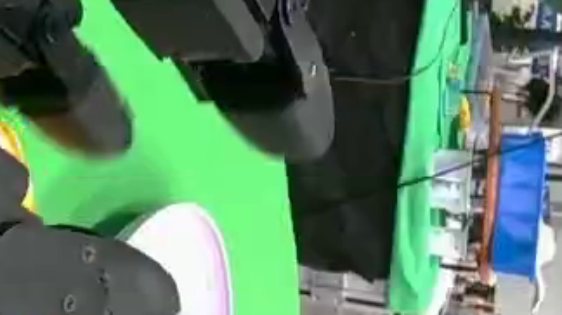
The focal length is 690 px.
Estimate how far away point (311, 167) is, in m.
1.124
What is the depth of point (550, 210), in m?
1.670
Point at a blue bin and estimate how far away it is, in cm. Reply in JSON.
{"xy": [521, 198], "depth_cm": 115.3}
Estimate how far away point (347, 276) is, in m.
1.200
